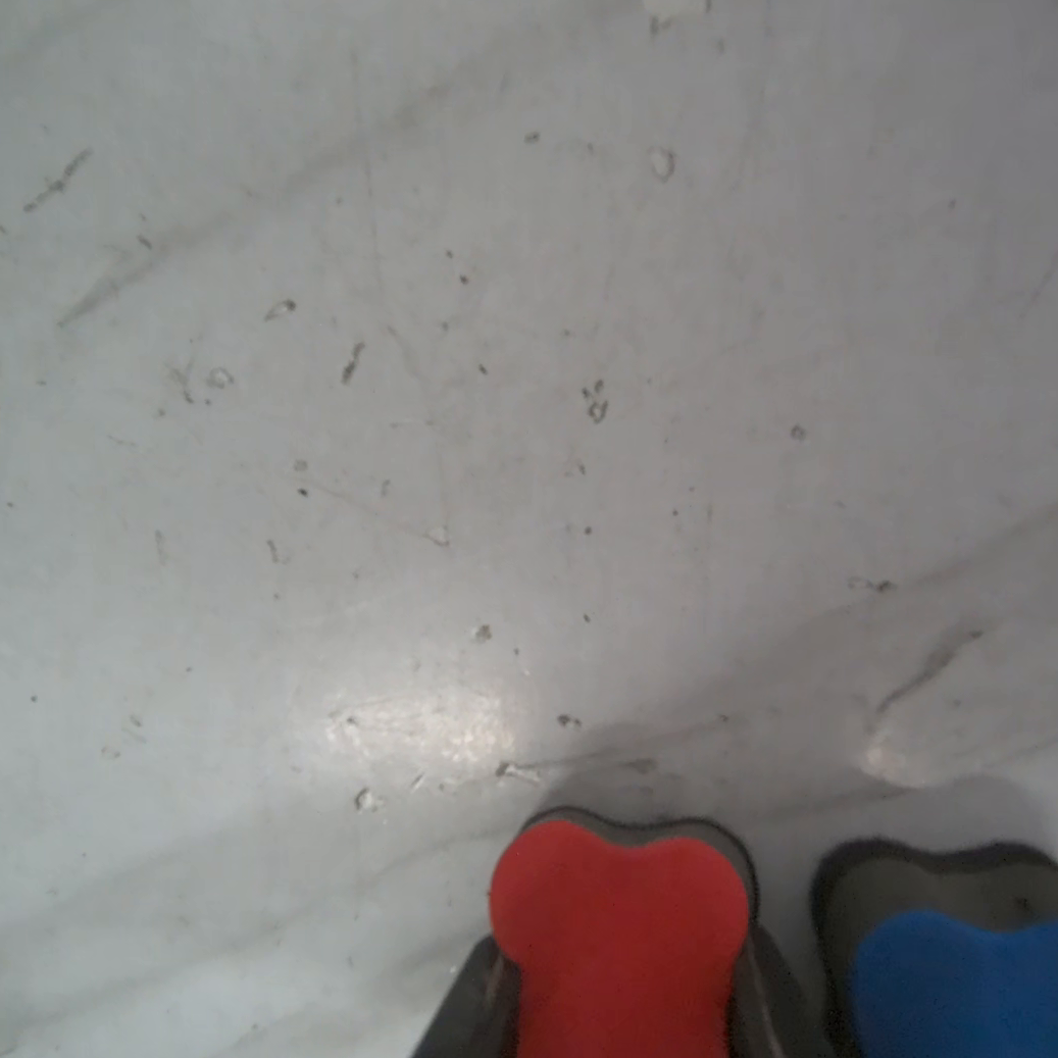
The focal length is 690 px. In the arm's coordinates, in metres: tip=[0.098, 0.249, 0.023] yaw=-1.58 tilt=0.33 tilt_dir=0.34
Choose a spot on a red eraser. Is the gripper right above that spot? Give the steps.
Red eraser: at (619, 895)
Going straight down, the gripper lands at: (625, 968)
Offset right in the image ≈ 0.000 m
Offset up in the image ≈ 0.014 m
Image right, in the arm's axes = (cos(yaw), sin(yaw)) = (cos(-1.58), sin(-1.58)) = (-0.009, -1.000)
Image up, in the arm's axes = (-sin(yaw), cos(yaw)) = (1.000, -0.009)
Move = offset right * image right + offset up * image up = 0.000 * (-0.009, -1.000) + 0.014 * (1.000, -0.009) = (0.014, 0.000) m
Target = tip + move = (0.098, 0.249) + (0.014, 0.000) = (0.112, 0.249) m
Distance to move = sqrt(0.014^2 + 0.000^2) = 0.014 m
Lined up (within 0.02 m)? 0.014 < 0.02, so yes
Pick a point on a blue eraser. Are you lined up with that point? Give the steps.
Blue eraser: at (992, 1002)
Going straight down, the gripper lands at: (625, 968)
Offset right in the image ≈ 0.045 m
Offset up in the image ≈ 0.005 m, after correcting for the viewing angle (in raw pixels, the point is below the landing spot)
Image right, in the arm's axes = (cos(yaw), sin(yaw)) = (cos(-1.58), sin(-1.58)) = (-0.009, -1.000)
Image up, in the arm's axes = (-sin(yaw), cos(yaw)) = (1.000, -0.009)
Move = offset right * image right + offset up * image up = 0.045 * (-0.009, -1.000) + 0.005 * (1.000, -0.009) = (0.005, -0.045) m
Target = tip + move = (0.098, 0.249) + (0.005, -0.045) = (0.103, 0.204) m
Distance to move = sqrt(0.005^2 + (-0.045)^2) = 0.045 m
Lined up (within 0.02 m)? 0.045 >= 0.02, so no
